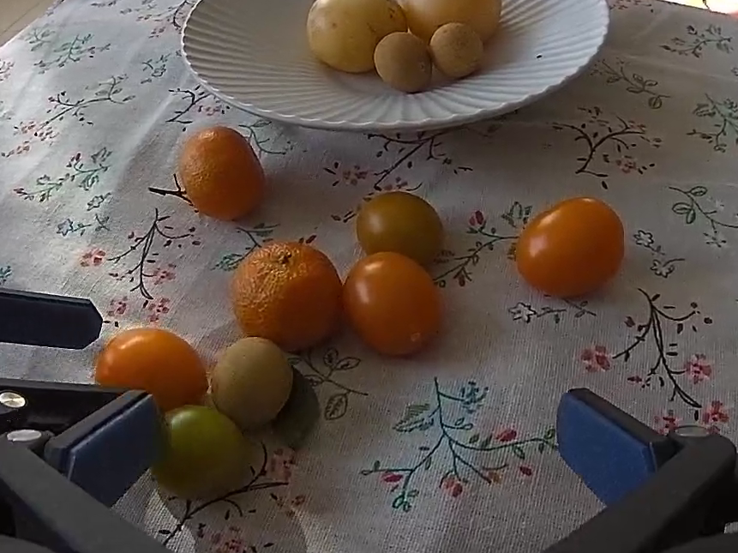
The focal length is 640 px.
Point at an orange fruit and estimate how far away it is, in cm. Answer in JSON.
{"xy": [285, 290], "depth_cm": 19.8}
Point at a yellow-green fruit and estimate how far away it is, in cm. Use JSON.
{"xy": [251, 375], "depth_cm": 18.7}
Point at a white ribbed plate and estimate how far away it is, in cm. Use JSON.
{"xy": [246, 35], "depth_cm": 31.5}
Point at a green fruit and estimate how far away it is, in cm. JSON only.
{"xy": [203, 460], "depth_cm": 16.9}
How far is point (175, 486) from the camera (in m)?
0.170
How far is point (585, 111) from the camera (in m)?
0.280
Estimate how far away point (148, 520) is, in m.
0.175
